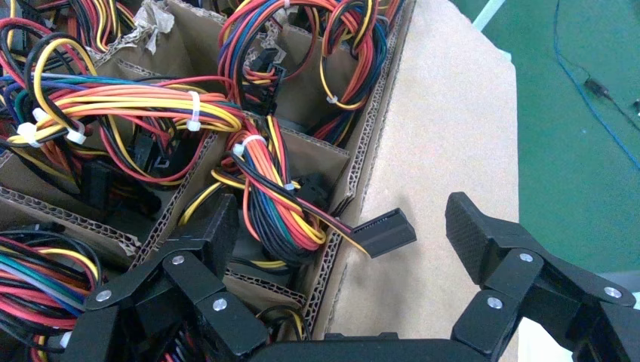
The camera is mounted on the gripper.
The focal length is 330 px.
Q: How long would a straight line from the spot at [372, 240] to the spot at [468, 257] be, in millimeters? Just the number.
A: 39
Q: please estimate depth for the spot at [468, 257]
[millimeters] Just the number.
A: 133
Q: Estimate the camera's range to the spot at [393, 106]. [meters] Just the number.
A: 0.205
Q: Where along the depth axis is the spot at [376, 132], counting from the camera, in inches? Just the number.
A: 7.8
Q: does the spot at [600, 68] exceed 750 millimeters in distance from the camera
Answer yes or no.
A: Yes.
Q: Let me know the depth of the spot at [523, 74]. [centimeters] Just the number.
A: 157.2
